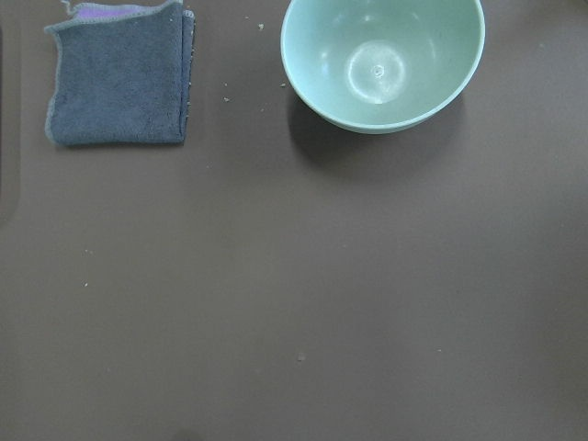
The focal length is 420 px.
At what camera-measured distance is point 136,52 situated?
37.0 centimetres

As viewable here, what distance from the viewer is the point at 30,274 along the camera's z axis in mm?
365

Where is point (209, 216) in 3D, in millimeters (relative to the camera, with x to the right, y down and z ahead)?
(-70, -2, 346)

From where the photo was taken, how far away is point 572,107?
313 millimetres

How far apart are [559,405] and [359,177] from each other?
210mm

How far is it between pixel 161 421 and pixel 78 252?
15.5 centimetres

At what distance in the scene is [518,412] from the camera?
0.954ft

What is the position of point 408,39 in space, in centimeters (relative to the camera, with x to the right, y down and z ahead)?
(8.7, -13.9, 32.8)

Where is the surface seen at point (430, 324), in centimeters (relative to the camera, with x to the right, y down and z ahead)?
(9.8, 7.7, 30.8)

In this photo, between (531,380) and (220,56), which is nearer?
(531,380)

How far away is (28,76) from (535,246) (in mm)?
457

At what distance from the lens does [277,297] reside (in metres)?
0.328

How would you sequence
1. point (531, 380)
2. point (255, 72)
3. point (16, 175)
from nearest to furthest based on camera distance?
point (531, 380) < point (255, 72) < point (16, 175)

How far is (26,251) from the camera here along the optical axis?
0.369m

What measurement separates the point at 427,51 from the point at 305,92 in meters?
0.104

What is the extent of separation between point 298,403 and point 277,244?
0.119m

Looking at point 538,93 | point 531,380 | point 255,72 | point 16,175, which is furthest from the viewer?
point 16,175

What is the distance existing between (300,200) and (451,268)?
12.4cm

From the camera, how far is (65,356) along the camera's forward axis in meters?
0.350

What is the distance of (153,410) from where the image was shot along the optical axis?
0.331 m

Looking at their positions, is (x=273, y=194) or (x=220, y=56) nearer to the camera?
(x=273, y=194)

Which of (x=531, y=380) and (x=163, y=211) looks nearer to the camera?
(x=531, y=380)

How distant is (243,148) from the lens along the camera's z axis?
35.0 cm
